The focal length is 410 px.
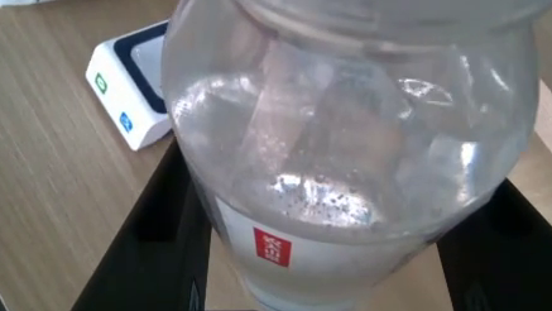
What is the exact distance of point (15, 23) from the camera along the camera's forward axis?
40.2 centimetres

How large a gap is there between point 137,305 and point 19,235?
325 mm

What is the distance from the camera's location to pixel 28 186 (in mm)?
354

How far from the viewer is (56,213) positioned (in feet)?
1.17

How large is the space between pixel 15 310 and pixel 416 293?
1.366 feet

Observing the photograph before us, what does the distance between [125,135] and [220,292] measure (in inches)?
6.77

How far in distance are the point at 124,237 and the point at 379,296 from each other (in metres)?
0.45

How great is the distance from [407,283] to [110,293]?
0.49m

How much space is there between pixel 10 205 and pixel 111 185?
0.08m

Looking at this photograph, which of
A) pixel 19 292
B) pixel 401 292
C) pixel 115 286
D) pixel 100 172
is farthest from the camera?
pixel 401 292

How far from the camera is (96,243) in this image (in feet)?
1.19

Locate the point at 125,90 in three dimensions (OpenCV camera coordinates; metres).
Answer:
(-0.135, -0.059, 0.373)

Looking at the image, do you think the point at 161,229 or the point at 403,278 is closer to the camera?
the point at 161,229

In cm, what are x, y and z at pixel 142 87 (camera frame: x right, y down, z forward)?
(-12.1, -6.1, 37.5)

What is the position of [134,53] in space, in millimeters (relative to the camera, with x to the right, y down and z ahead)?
(-131, -95, 384)

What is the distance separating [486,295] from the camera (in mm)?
82

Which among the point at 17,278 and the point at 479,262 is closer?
the point at 479,262

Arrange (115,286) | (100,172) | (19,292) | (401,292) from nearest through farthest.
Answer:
(115,286), (19,292), (100,172), (401,292)

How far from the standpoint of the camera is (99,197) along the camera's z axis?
0.38 meters

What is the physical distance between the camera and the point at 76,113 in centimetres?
39.7

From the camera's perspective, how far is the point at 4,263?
1.070ft

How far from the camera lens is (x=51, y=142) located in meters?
0.38

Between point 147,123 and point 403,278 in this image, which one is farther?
point 403,278
